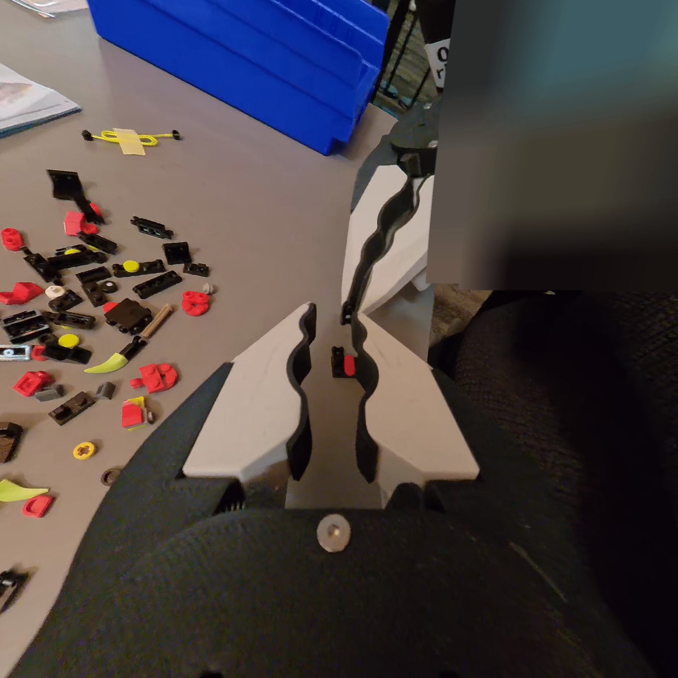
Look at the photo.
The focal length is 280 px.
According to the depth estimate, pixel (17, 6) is eleven inches from the camera.
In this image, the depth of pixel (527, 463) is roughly three inches.
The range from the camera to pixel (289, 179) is twelve inches.
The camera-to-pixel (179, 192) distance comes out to nine inches.
